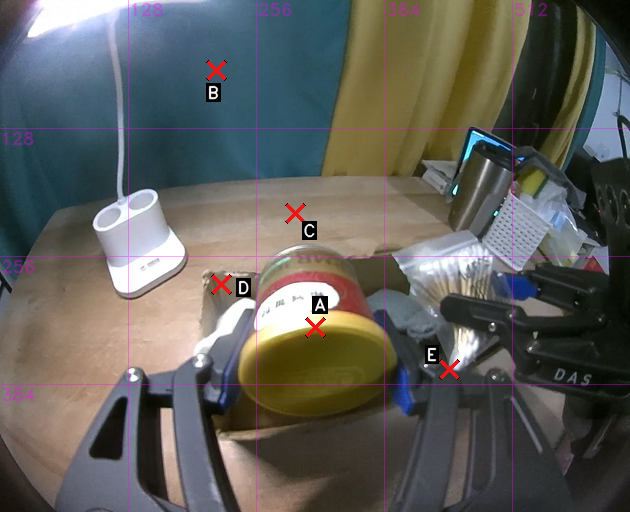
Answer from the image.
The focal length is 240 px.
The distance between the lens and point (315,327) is seven centimetres.
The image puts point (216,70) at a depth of twenty-five centimetres.
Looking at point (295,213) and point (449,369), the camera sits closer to point (449,369).
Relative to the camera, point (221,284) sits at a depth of eighteen centimetres.
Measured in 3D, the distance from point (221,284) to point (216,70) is thirty centimetres.
